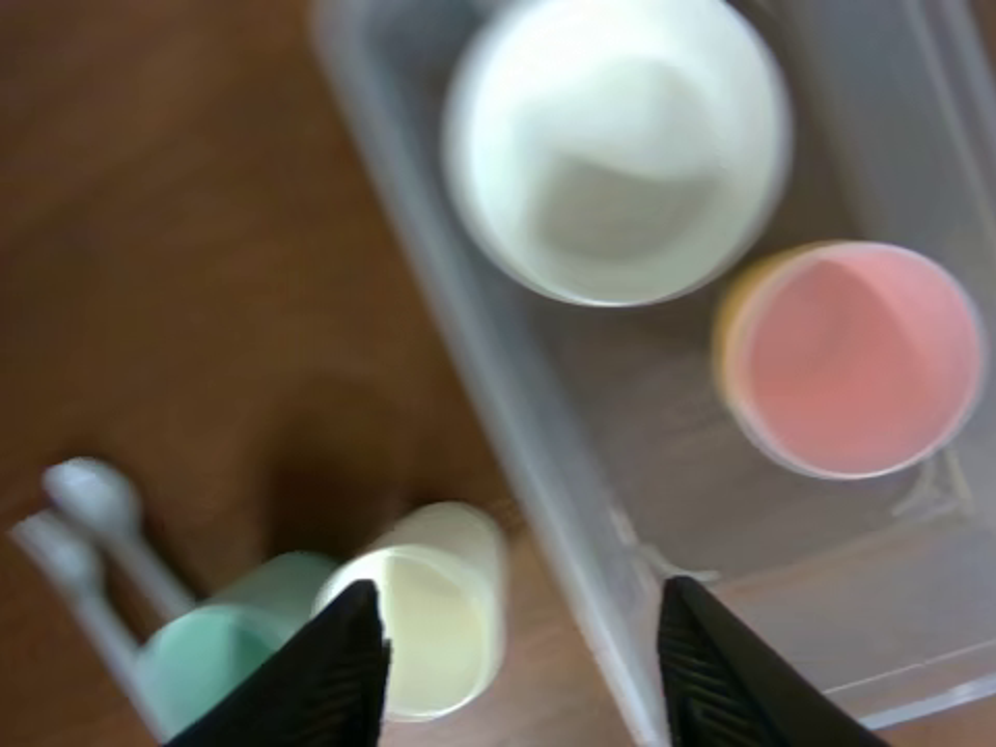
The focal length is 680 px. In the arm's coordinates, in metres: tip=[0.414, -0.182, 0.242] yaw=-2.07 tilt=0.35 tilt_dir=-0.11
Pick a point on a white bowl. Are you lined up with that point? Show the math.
White bowl: at (617, 117)
Going straight down, the gripper lands at: (596, 377)
Error right in the picture ≈ 0.007 m
Error up in the picture ≈ 0.117 m
Picture right, in the arm's axes = (cos(yaw), sin(yaw)) = (cos(-2.07), sin(-2.07)) = (-0.479, -0.878)
Picture up, in the arm's axes = (-sin(yaw), cos(yaw)) = (0.878, -0.479)
Move = error right × picture right + error up × picture up = 0.007 × (-0.479, -0.878) + 0.117 × (0.878, -0.479) = (0.099, -0.062) m
Goal = tip + move = (0.414, -0.182) + (0.099, -0.062) = (0.513, -0.244) m
Distance to move = √(0.099² + (-0.062)²) = 0.117 m
Lined up (within 0.02 m)? 0.117 ≥ 0.02, so no
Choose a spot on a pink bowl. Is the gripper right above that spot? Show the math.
Pink bowl: at (851, 355)
Going straight down, the gripper lands at: (596, 377)
Error right in the picture ≈ 0.089 m
Error up in the picture ≈ 0.023 m
Picture right, in the arm's axes = (cos(yaw), sin(yaw)) = (cos(-2.07), sin(-2.07)) = (-0.479, -0.878)
Picture up, in the arm's axes = (-sin(yaw), cos(yaw)) = (0.878, -0.479)
Move = error right × picture right + error up × picture up = 0.089 × (-0.479, -0.878) + 0.023 × (0.878, -0.479) = (-0.022, -0.089) m
Goal = tip + move = (0.414, -0.182) + (-0.022, -0.089) = (0.392, -0.271) m
Distance to move = √((-0.022)² + (-0.089)²) = 0.092 m
Lined up (within 0.02 m)? 0.092 ≥ 0.02, so no
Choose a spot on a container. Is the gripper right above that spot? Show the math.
Container: at (938, 579)
Going straight down, the gripper lands at: (596, 377)
Error right in the picture ≈ 0.172 m
Error up in the picture ≈ -0.098 m
Picture right, in the arm's axes = (cos(yaw), sin(yaw)) = (cos(-2.07), sin(-2.07)) = (-0.479, -0.878)
Picture up, in the arm's axes = (-sin(yaw), cos(yaw)) = (0.878, -0.479)
Move = error right × picture right + error up × picture up = 0.172 × (-0.479, -0.878) + (-0.098) × (0.878, -0.479) = (-0.168, -0.104) m
Goal = tip + move = (0.414, -0.182) + (-0.168, -0.104) = (0.246, -0.286) m
Distance to move = √((-0.168)² + (-0.104)²) = 0.198 m
Lined up (within 0.02 m)? 0.198 ≥ 0.02, so no
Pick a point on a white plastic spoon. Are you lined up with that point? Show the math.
White plastic spoon: at (92, 490)
Going straight down, the gripper lands at: (596, 377)
Error right in the picture ≈ -0.283 m
Error up in the picture ≈ -0.072 m
Picture right, in the arm's axes = (cos(yaw), sin(yaw)) = (cos(-2.07), sin(-2.07)) = (-0.479, -0.878)
Picture up, in the arm's axes = (-sin(yaw), cos(yaw)) = (0.878, -0.479)
Move = error right × picture right + error up × picture up = -0.283 × (-0.479, -0.878) + (-0.072) × (0.878, -0.479) = (0.072, 0.283) m
Goal = tip + move = (0.414, -0.182) + (0.072, 0.283) = (0.486, 0.101) m
Distance to move = √(0.072² + 0.283²) = 0.292 m
Lined up (within 0.02 m)? 0.292 ≥ 0.02, so no
